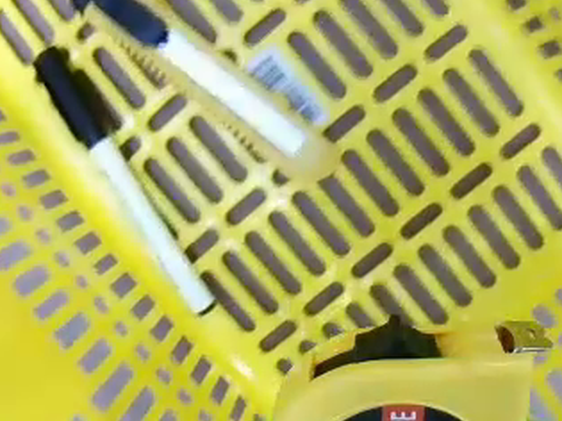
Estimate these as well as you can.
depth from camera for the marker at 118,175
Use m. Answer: Depth: 0.275 meters.
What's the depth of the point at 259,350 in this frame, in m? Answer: Close to 0.291 meters.
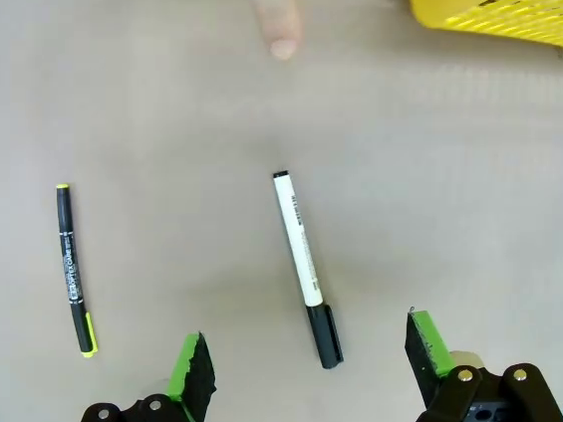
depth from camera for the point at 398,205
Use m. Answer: Depth: 0.231 meters.
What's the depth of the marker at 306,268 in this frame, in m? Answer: Close to 0.231 meters.
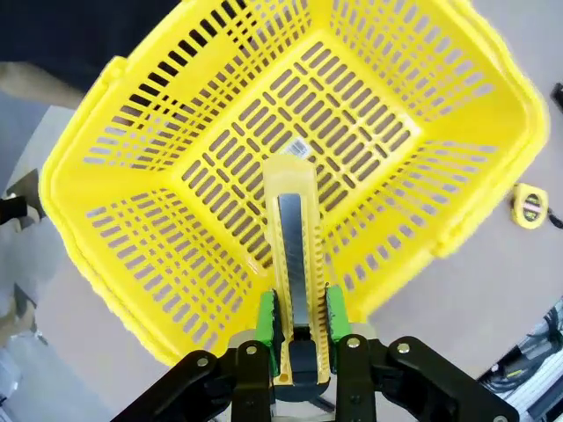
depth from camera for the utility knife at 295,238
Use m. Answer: Depth: 0.123 meters.
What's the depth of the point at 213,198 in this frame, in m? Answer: Close to 0.397 meters.
